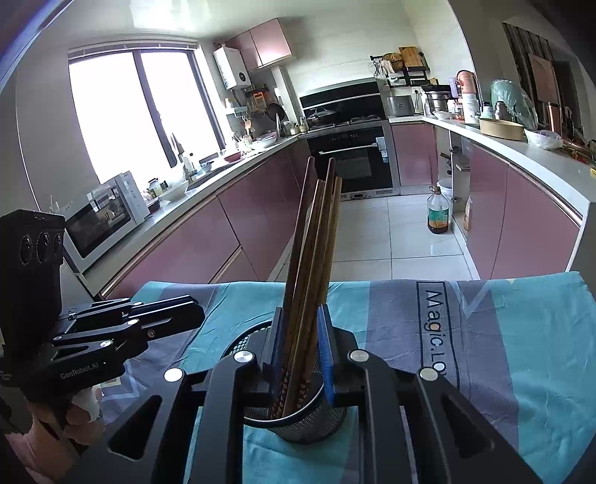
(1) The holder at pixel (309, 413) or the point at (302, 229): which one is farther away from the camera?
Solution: The point at (302, 229)
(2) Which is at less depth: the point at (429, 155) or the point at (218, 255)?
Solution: The point at (218, 255)
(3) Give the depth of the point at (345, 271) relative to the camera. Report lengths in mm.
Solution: Around 1456 mm
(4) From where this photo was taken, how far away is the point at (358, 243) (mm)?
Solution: Around 1663 mm
